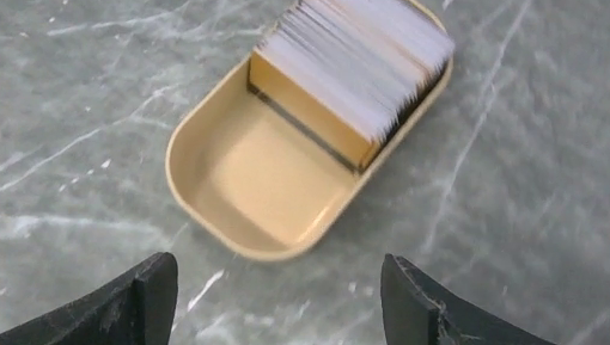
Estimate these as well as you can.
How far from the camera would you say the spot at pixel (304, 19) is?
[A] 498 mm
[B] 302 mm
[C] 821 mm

[B]

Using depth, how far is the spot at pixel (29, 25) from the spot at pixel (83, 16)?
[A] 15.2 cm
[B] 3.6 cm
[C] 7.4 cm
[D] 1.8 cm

[B]

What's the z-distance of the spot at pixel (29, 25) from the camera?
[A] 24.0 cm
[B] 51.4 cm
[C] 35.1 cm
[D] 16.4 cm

[C]

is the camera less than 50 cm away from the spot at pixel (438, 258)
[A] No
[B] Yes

[B]

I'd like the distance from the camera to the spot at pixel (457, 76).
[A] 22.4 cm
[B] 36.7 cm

[B]

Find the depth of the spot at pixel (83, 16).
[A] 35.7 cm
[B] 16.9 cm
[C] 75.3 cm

[A]

